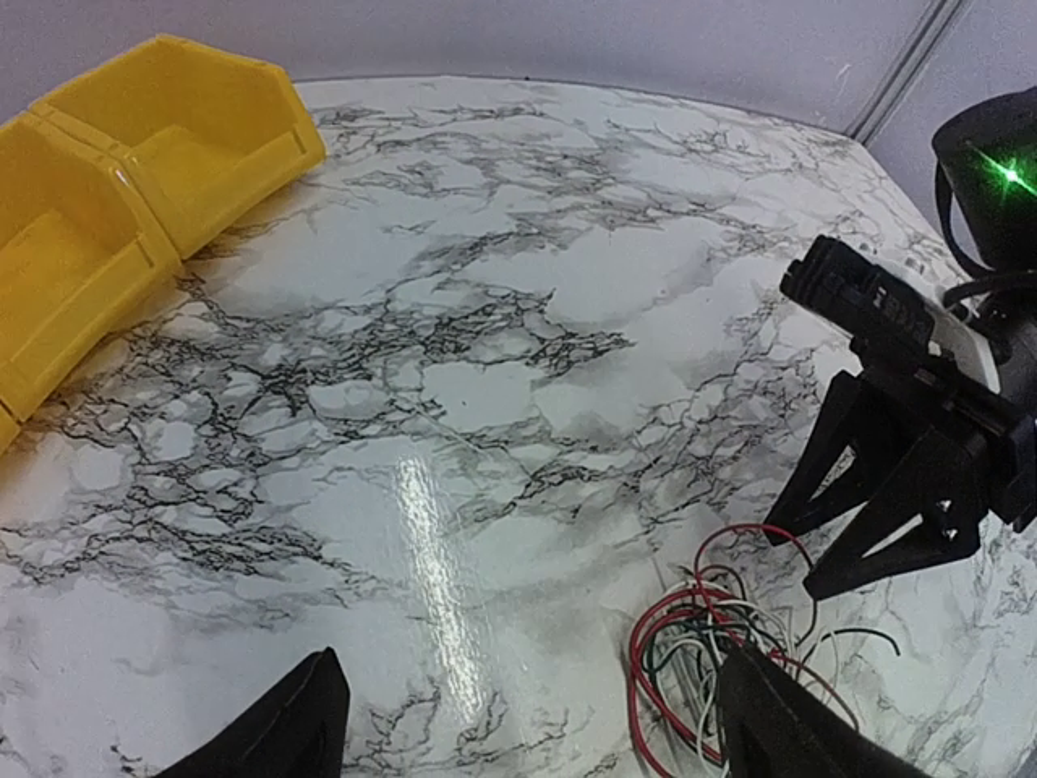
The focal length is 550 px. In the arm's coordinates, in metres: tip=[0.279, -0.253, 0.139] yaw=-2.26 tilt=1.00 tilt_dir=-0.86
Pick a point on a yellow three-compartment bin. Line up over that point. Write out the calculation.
Yellow three-compartment bin: at (102, 158)
Spot straight below the gripper: (457, 693)
Offset right in the picture ≈ -0.213 m
Offset up in the picture ≈ 0.212 m
Picture right, in the arm's axes = (cos(yaw), sin(yaw)) = (cos(-2.26), sin(-2.26)) = (-0.636, -0.772)
Picture up, in the arm's axes = (-sin(yaw), cos(yaw)) = (0.772, -0.636)
Move = offset right * picture right + offset up * picture up = -0.213 * (-0.636, -0.772) + 0.212 * (0.772, -0.636) = (0.299, 0.030) m
Goal = tip + move = (0.279, -0.253) + (0.299, 0.030) = (0.578, -0.223) m
Distance to move = sqrt(0.299^2 + 0.030^2) = 0.301 m
Lined up before moving (within 0.02 m)? 0.301 >= 0.02, so no
